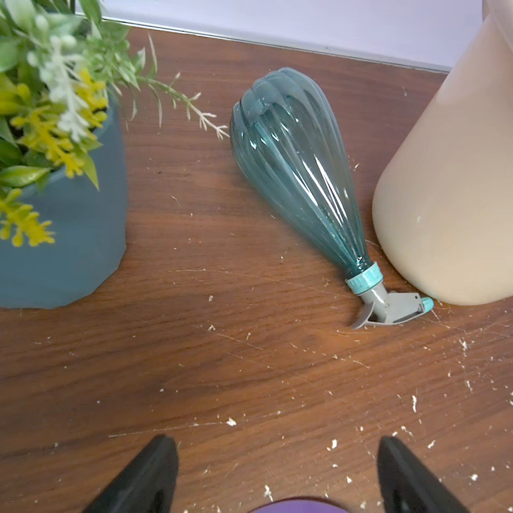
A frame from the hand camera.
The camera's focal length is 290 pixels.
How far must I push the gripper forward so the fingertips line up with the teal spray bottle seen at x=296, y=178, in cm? about 18.3cm
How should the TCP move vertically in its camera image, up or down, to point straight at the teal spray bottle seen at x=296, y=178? up
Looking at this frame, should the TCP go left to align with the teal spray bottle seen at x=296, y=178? no
